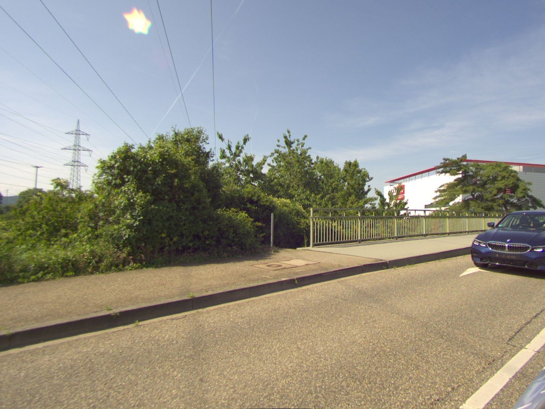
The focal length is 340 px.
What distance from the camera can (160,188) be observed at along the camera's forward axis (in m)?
7.81

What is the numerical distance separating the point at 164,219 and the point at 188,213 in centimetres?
60

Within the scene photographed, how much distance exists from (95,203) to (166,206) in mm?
1640

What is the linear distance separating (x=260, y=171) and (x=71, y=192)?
27.3 ft

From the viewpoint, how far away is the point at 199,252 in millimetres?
8399

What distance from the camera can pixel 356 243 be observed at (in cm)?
1170

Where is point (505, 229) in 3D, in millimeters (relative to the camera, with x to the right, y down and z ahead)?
(5687, 590, 8072)

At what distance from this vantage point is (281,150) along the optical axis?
75.9ft

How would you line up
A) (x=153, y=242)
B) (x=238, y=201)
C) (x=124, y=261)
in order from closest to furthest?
(x=124, y=261) < (x=153, y=242) < (x=238, y=201)

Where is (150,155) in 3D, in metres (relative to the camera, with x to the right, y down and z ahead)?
(-2.83, -1.09, 7.94)

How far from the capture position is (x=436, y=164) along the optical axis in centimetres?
4456

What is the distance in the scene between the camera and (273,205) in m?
11.6

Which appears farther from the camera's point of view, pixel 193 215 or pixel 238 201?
pixel 238 201

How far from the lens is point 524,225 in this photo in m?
9.42

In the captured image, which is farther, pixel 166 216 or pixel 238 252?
pixel 238 252

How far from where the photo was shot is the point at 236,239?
29.3 ft

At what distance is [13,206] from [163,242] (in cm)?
350

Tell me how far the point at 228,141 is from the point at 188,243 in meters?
7.81

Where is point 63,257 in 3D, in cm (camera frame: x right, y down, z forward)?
(-392, 96, 650)

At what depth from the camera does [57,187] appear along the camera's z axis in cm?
947

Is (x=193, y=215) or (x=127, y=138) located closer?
(x=127, y=138)

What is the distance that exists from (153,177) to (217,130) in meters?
8.05

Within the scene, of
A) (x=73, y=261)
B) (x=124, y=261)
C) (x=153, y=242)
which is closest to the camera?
(x=73, y=261)
